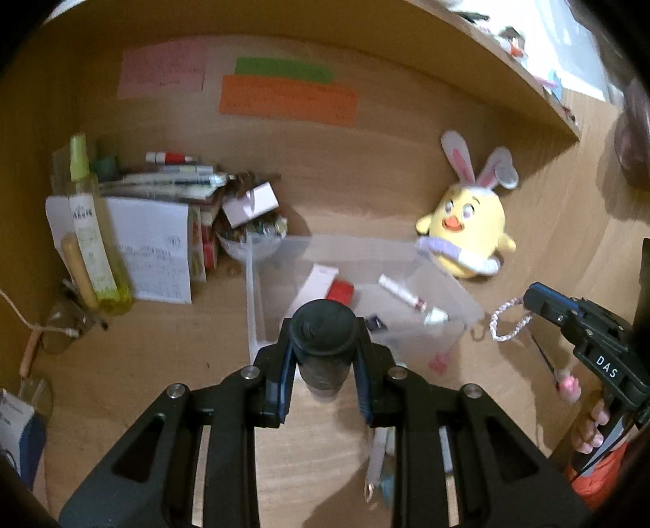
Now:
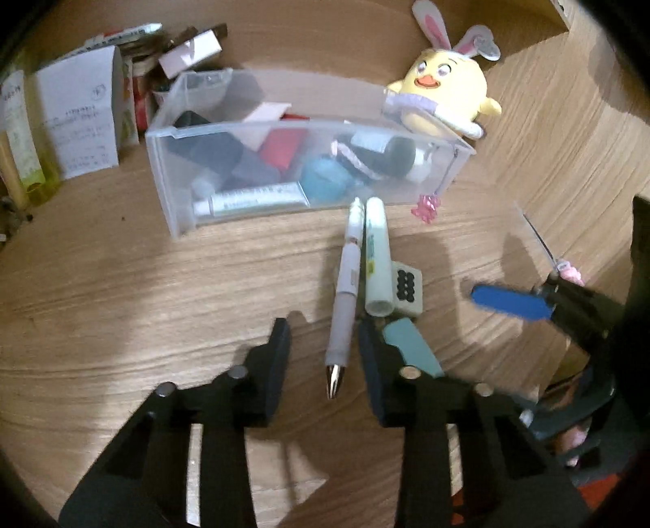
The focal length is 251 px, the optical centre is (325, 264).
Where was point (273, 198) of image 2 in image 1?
hidden
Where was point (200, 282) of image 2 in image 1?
[278, 428]
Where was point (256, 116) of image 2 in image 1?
[310, 287]
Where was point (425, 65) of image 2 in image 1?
[451, 205]
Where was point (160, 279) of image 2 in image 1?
hidden
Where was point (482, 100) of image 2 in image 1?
[500, 235]
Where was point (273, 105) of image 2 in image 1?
[323, 270]
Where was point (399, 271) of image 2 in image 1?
hidden
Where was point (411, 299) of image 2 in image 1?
hidden
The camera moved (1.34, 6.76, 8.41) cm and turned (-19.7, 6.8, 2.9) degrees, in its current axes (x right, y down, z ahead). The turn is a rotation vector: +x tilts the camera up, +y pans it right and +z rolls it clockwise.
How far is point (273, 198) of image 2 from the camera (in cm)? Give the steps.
Same point in image 1: hidden, so can't triangulate
Depth by eye ≈ 16.8 cm
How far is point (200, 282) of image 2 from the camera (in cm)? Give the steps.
Same point in image 1: (278, 428)
Lens distortion: too large to triangulate
Depth by eye ≈ 13.6 cm
